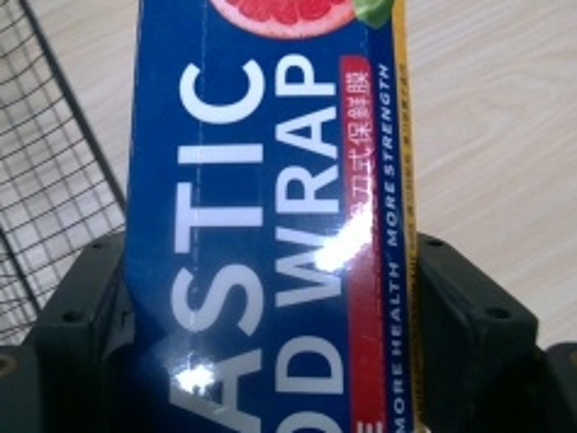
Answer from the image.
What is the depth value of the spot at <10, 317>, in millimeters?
295 mm
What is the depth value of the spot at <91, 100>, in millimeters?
320 mm
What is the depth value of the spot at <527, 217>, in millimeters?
371 mm
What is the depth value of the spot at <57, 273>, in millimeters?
304 mm
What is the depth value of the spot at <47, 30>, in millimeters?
319 mm
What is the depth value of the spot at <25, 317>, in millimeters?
297 mm
